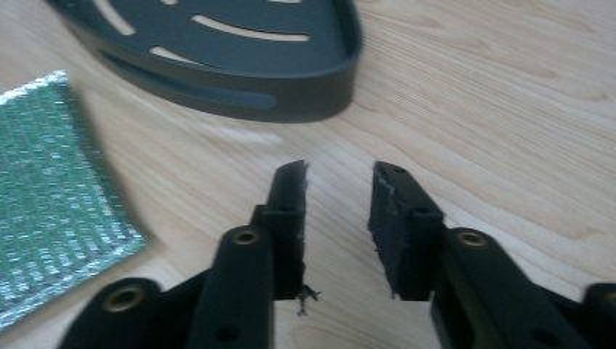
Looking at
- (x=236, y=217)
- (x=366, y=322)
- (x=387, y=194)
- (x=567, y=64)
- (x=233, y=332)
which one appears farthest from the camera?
(x=567, y=64)

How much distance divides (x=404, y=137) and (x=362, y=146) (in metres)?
0.027

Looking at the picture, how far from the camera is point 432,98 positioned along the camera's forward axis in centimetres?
20.4

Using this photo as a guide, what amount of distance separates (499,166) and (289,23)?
0.169m

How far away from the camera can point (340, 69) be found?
6.24 inches

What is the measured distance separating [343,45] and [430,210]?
0.171 m

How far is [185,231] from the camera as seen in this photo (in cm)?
16.6

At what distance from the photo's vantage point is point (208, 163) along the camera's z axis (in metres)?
0.183

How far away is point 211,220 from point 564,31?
0.279 metres

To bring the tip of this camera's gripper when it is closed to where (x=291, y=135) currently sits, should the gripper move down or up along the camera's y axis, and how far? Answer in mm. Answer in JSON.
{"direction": "up", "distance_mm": 30}

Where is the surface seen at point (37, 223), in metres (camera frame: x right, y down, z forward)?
(-0.142, 0.026, 0.164)

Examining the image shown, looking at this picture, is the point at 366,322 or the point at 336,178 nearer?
the point at 366,322

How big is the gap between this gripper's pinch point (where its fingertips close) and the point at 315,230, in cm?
6.0

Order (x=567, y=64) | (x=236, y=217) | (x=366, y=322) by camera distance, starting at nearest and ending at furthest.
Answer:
(x=366, y=322) < (x=236, y=217) < (x=567, y=64)

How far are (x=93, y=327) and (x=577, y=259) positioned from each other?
208 mm

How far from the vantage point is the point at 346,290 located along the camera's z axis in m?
0.155

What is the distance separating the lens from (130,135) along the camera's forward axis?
19.0cm

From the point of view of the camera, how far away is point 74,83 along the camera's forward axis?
0.677 ft

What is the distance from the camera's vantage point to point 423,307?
5.97 inches

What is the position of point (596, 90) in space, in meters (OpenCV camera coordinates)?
(0.191, -0.055, 0.207)

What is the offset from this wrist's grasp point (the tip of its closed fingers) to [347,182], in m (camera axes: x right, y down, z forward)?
(0.014, -0.002, 0.066)

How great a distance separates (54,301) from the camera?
0.492 ft

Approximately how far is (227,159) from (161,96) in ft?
0.204

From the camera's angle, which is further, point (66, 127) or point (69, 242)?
point (66, 127)

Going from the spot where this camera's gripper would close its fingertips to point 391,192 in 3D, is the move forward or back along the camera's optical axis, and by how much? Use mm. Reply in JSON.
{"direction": "back", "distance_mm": 25}

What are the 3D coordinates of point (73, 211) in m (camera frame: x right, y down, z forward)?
(-0.125, 0.020, 0.167)
